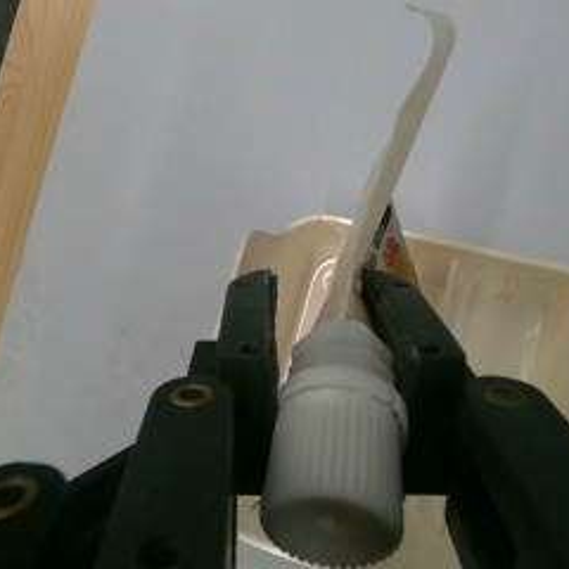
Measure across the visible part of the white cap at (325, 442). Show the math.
Real size: about 2.0 cm
Edges: (273, 441), (403, 445)
Size in the image = sqrt((403 - 273)^2 + (445 - 441)^2) = 130 px
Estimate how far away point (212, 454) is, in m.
0.06
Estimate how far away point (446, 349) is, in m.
0.08
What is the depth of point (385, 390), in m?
0.08
